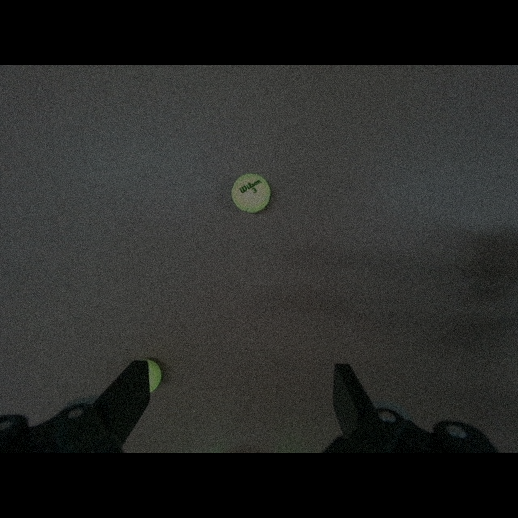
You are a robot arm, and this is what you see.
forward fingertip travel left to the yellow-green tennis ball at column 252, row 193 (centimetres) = 39.1
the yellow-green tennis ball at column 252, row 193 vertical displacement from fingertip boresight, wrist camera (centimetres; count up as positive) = +14.7
